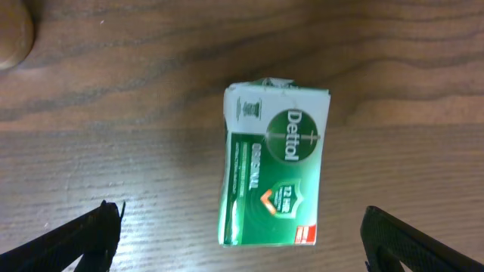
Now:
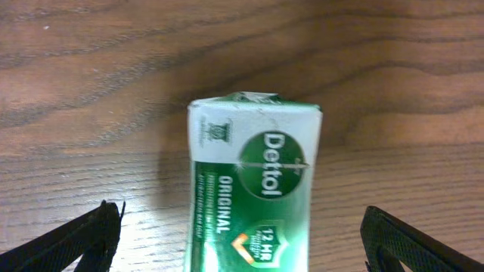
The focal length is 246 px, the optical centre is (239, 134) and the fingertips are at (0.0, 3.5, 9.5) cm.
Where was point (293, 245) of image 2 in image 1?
[307, 200]
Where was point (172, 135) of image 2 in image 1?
[204, 114]
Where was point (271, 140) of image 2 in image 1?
[292, 116]
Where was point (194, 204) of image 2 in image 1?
[230, 166]
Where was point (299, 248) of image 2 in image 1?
[311, 202]
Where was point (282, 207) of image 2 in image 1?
[299, 169]
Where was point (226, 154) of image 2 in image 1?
[257, 127]
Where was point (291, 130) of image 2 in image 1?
[307, 108]
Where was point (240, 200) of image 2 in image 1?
[267, 163]
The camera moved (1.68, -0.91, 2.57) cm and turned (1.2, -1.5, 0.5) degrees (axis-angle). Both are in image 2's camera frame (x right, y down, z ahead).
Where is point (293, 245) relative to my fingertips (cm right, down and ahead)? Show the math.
Same point in image 1: (307, 200)
Lens distortion: small
Corrected for the turn = (307, 200) rotated by (-1.2, 1.5, -0.5) degrees = (315, 205)
Parallax in y = 205 - 245 = -40 px
Pixels from centre = 205 - 134 = 71 px
Depth = (focal length * move down - pixels from centre * move ahead) / parallax = (246 * (-0.91) - 71 * 2.57) / (-40) = (-223.86 - 182.47) / (-40) = -406.33 / (-40) = 10.2 cm
Right of the camera = (x - centre x) * depth / focal length = (293 - 239) * 10.2 / 246 = 2.2 cm
Down from the camera = (y - centre y) * depth / focal length = (245 - 134) * 10.2 / 246 = 4.6 cm
From the fingertips = (right, down, depth) - fingertips = (2.2, 4.6, 10.2) - (0.0, 3.5, 9.5) = (2.2, 1.1, 0.7) cm
Is that point where the fingertips would close? maybe
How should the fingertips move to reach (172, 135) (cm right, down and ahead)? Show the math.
Same point in image 1: (204, 114)
Lens distortion: small
Corrected for the turn = (204, 114) rotated by (-1.2, 1.5, -0.5) degrees = (210, 120)
Parallax in x = 210 - 172 = 38 px
Pixels from centre = 210 - 239 = -29 px
Depth = (focal length * move right - pixels from centre * move ahead) / parallax = (246 * 1.68 - (-29) * 2.57) / 38 = (413.28 - (-74.53)) / 38 = 487.81 / 38 = 12.8 cm
Right of the camera = (x - centre x) * depth / focal length = (172 - 239) * 12.8 / 246 = -3.5 cm
Down from the camera = (y - centre y) * depth / focal length = (135 - 134) * 12.8 / 246 = 0.1 cm
From the fingertips = (right, down, depth) - fingertips = (-3.5, 0.1, 12.8) - (0.0, 3.5, 9.5) = (-3.5, -3.4, 3.3) cm
Is that point where the fingertips would close? no
